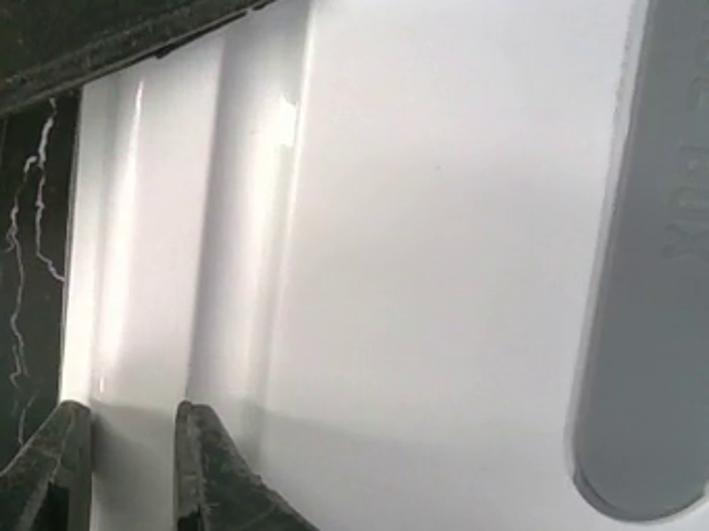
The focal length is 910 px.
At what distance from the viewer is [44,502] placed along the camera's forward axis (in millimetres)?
92

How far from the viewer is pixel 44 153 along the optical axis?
0.330 meters

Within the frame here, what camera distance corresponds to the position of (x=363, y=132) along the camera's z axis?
14.9cm

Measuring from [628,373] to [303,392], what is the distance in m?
0.053

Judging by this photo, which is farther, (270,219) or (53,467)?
(270,219)

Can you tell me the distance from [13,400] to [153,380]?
226 millimetres

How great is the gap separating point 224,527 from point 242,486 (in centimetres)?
1.2

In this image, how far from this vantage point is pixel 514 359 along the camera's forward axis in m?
0.151

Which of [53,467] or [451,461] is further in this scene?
[451,461]

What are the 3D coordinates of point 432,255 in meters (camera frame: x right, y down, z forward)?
(0.012, -0.001, 0.150)

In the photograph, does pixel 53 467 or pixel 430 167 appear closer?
pixel 53 467

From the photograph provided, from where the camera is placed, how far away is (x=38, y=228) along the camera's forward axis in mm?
332

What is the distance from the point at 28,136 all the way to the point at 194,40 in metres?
0.222

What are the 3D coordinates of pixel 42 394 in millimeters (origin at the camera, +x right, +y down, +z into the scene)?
(-120, 50, 333)

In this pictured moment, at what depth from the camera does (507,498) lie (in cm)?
15.3

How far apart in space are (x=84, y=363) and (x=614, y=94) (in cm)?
9.9

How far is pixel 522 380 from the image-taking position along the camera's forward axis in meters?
0.151

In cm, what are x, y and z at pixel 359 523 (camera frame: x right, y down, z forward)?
(0.0, 4.3, 15.1)

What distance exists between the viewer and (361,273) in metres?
0.146

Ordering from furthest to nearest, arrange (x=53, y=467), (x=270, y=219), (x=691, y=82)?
(x=691, y=82) → (x=270, y=219) → (x=53, y=467)

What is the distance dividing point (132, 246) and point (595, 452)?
82mm

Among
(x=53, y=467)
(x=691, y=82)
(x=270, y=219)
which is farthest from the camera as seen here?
(x=691, y=82)

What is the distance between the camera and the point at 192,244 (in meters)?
0.137
